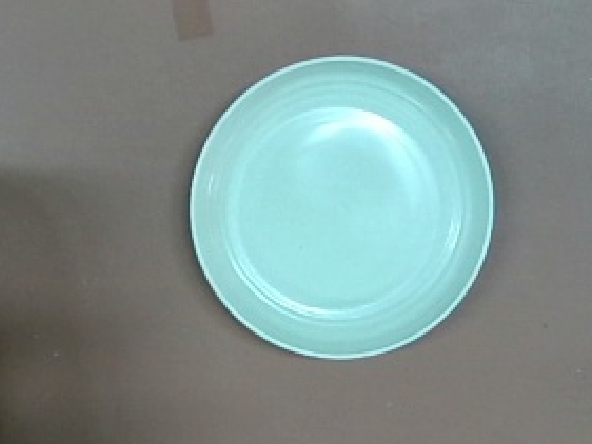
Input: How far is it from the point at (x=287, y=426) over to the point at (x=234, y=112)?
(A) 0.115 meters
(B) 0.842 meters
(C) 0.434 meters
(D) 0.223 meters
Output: D
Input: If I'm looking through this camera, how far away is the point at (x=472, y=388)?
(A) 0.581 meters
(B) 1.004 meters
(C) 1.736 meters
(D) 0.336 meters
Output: A
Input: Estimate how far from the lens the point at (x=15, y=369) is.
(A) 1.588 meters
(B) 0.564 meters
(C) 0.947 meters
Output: B
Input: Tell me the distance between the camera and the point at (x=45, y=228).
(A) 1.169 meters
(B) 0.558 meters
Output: B
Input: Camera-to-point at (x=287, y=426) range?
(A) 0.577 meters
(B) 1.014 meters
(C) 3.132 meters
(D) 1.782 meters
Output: A
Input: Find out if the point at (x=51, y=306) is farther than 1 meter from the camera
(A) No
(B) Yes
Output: A
